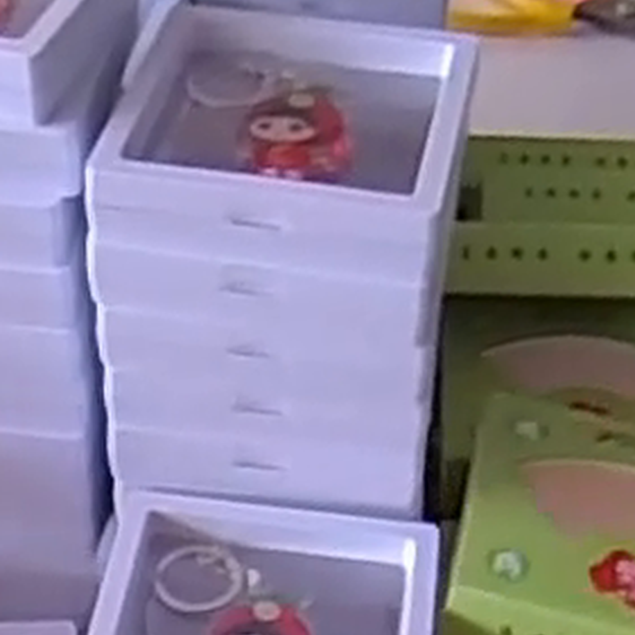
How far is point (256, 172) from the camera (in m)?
0.402
